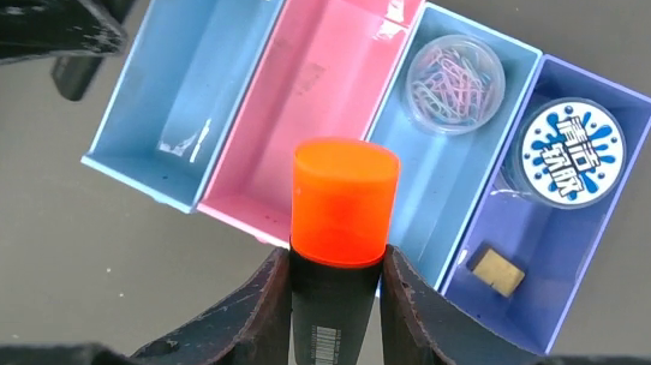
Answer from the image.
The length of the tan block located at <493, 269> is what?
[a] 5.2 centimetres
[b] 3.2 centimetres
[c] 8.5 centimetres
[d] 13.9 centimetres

[b] 3.2 centimetres

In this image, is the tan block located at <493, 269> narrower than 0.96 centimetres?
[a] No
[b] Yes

[a] No

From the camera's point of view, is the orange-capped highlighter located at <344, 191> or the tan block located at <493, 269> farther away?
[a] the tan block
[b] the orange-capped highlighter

[a] the tan block

